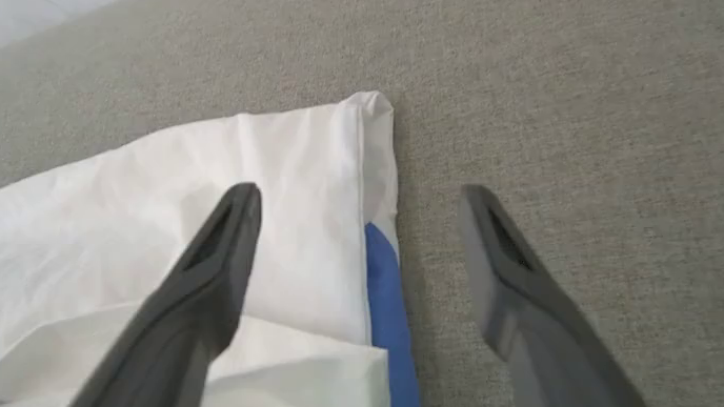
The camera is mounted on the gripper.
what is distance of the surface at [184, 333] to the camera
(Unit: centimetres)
7.6 cm.

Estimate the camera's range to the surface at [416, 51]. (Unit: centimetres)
25.7 cm.

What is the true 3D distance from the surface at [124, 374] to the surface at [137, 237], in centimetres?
17.0 cm.

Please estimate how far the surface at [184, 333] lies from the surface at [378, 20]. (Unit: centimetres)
24.0 cm.

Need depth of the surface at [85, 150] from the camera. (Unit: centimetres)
31.8 cm.

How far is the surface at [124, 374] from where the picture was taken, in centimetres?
6.9 cm.

